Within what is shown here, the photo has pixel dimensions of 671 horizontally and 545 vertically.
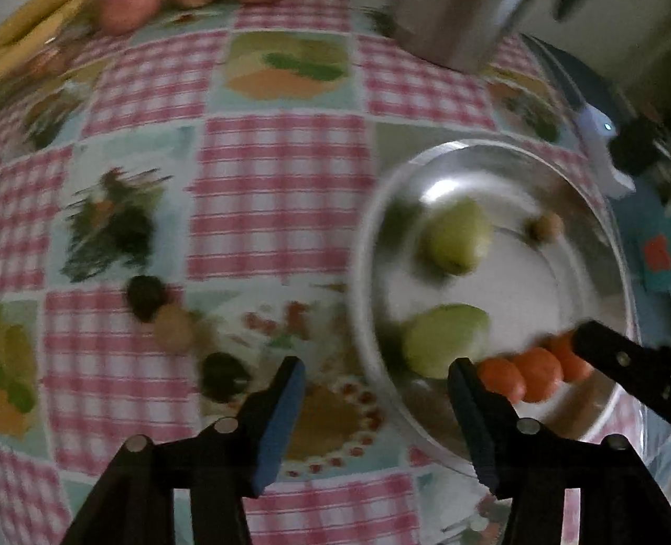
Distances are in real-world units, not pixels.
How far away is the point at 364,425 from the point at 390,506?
5.7cm

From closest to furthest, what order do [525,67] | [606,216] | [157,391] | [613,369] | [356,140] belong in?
1. [613,369]
2. [157,391]
3. [356,140]
4. [606,216]
5. [525,67]

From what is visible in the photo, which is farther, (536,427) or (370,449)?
(370,449)

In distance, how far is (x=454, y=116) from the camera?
0.781 ft

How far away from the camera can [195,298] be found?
6.93 inches

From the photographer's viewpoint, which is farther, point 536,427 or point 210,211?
point 210,211

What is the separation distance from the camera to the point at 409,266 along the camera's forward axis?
0.641ft

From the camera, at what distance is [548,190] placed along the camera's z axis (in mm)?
212

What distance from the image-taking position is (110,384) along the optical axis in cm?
15.4

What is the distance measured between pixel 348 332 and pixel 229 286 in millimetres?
74

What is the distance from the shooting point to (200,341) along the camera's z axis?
17.0 centimetres

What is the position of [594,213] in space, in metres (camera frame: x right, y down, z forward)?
(0.211, -0.051, 0.199)

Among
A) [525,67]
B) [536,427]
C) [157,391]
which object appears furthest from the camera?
[525,67]

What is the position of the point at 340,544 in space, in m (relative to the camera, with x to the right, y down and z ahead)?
(-0.003, 0.162, 0.142)

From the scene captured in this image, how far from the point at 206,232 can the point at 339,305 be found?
93mm

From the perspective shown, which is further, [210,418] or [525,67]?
[525,67]

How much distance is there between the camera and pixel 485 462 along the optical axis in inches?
2.58

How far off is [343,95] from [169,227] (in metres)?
0.162

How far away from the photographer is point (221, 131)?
0.206 meters

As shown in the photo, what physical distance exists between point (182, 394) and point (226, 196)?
0.123m

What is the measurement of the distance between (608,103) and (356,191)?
1.627 feet

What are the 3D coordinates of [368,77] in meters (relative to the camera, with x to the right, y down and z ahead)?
(0.024, -0.166, 0.237)

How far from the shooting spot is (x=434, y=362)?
0.510 feet
